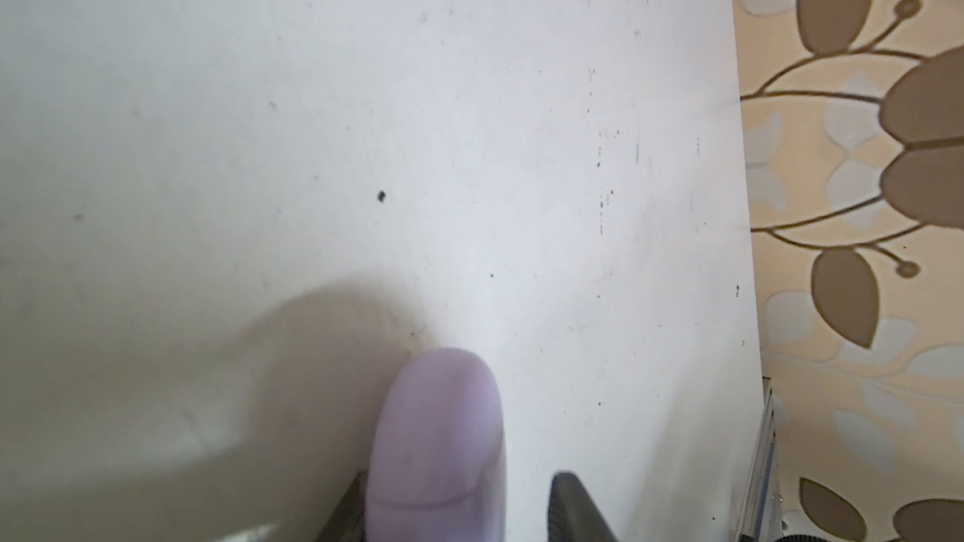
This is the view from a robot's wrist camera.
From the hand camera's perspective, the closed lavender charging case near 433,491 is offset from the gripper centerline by 0.02 meters up.
